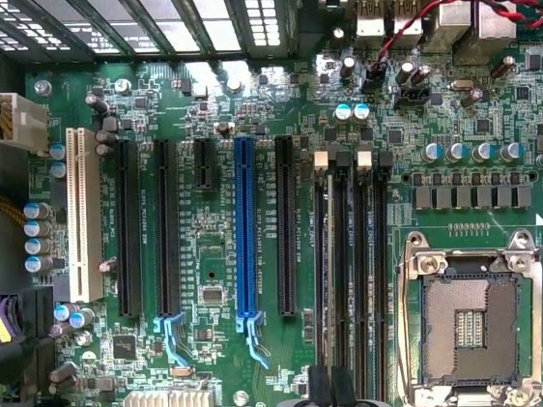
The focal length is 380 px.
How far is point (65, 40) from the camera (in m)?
0.176
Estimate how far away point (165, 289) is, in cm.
19.3
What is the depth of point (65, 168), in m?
0.191
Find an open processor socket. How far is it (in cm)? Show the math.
Location: (472, 329)
Edge pixels: (398, 328), (542, 328)
Apparent size = 542 − 398 = 144 px
Physical size ≈ 7.6 cm
Depth = focal length × physical size ÷ apparent size = 380 × 7.6 ÷ 144 = 20.1 cm
